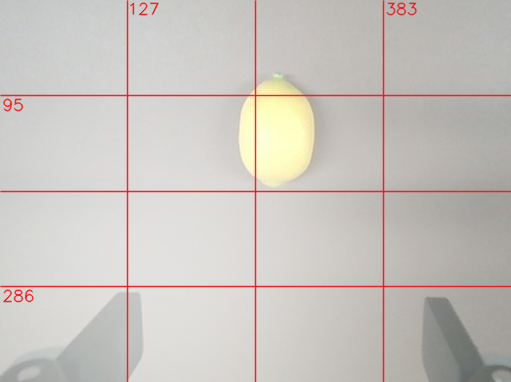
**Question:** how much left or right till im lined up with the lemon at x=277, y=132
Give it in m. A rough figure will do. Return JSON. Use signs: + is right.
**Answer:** {"right_m": -0.02}

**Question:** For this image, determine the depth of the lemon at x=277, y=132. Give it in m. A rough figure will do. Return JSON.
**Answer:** {"value_m": 0.37}

